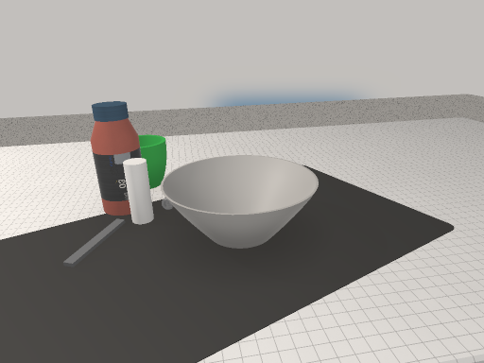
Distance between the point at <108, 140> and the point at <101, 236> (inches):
3.3 inches
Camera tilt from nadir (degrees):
68 degrees
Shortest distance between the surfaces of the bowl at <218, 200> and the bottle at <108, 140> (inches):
1.7 inches
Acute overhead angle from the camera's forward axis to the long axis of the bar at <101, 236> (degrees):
15 degrees
